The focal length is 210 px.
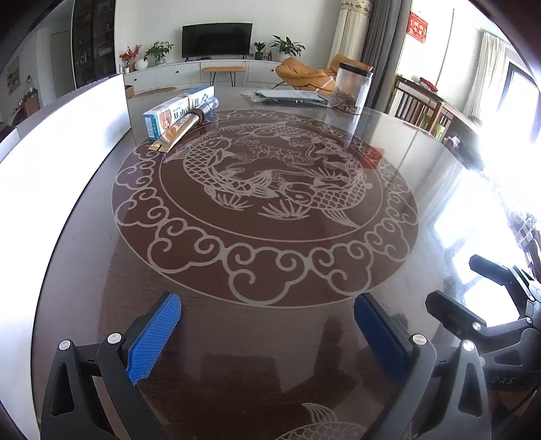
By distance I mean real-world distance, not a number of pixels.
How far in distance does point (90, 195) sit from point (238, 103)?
30.9cm

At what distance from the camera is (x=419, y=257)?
0.16 meters

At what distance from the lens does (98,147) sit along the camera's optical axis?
18.0 centimetres

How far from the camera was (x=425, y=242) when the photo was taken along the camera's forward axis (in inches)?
6.77

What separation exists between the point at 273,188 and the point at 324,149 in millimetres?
118

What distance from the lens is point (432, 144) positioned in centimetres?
43.7

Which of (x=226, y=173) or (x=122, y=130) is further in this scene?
(x=122, y=130)

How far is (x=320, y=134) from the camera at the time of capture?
28.5 centimetres

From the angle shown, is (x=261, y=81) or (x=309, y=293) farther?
(x=261, y=81)

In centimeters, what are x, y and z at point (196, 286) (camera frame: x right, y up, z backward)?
(-4.3, -3.3, -12.4)

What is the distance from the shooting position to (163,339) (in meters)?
0.09

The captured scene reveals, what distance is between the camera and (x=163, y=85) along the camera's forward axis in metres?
1.95

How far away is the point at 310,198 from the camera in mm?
186

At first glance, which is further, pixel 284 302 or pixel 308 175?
pixel 308 175

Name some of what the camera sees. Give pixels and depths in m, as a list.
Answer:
- table [270,325]: 0.115 m
- carton [179,113]: 0.239 m

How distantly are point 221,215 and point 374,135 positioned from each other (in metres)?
0.35

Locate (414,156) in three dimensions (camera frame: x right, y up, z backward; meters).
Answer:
(0.297, 0.157, -0.315)

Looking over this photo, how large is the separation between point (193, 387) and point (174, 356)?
21mm
